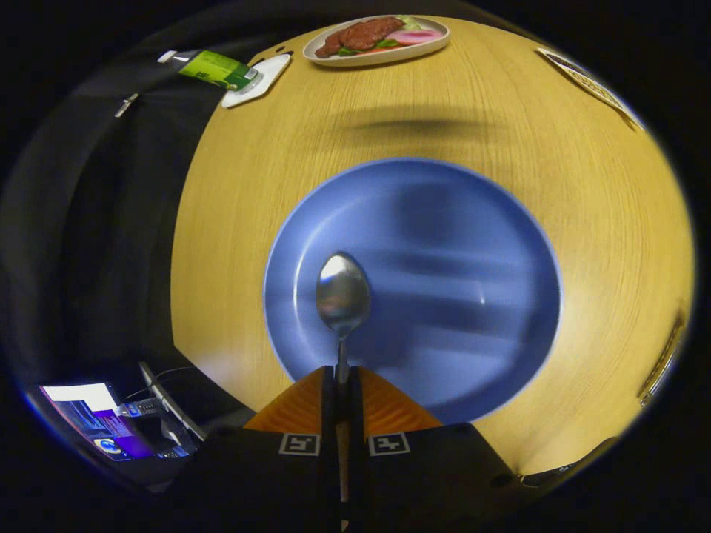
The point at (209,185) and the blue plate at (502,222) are 356 millimeters apart.
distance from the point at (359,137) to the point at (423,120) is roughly 60 millimeters
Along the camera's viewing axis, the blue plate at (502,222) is 125 millimeters out.
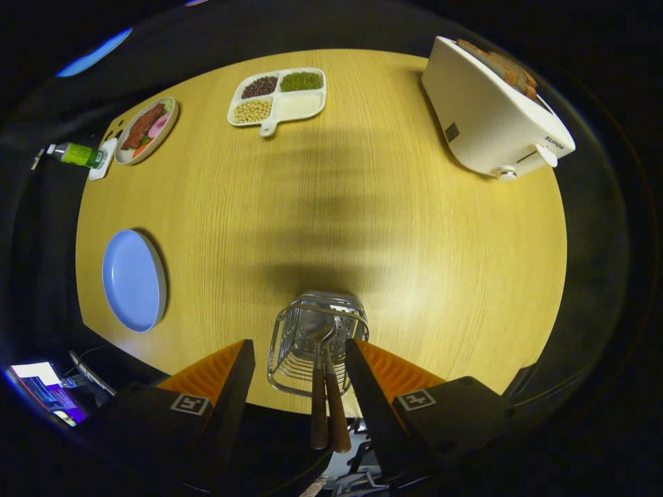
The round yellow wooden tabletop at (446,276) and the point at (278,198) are 234 millimeters apart.
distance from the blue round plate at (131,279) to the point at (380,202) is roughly 442 millimeters
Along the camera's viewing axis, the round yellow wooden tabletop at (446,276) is 247 millimeters out.
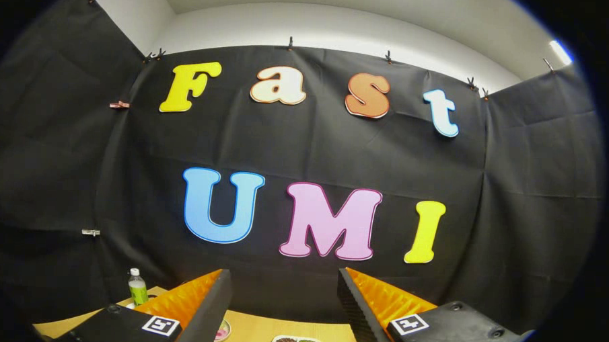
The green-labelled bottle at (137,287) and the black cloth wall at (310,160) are 800 millimeters apart.
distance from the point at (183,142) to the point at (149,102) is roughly 349 millimeters
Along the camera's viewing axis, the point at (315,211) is 763 millimeters out.
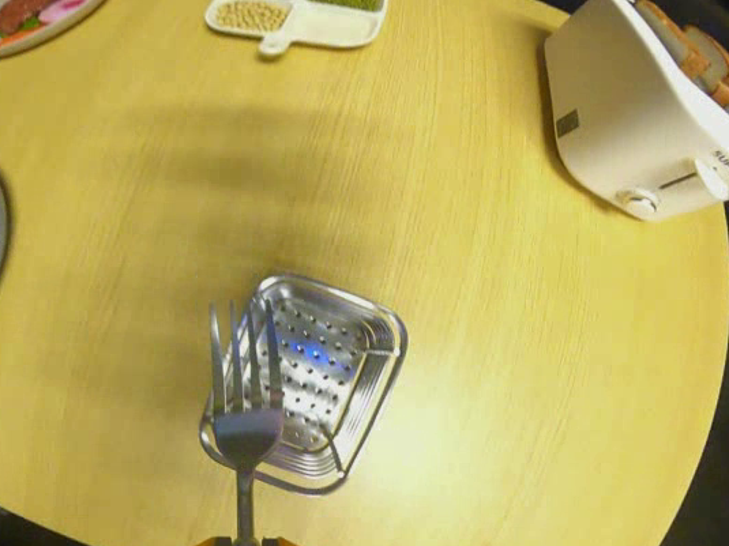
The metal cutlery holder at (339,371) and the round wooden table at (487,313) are 115 millimeters apart.
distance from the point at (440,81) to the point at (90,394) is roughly 403 millimeters
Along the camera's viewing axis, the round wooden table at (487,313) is 310 millimeters out.
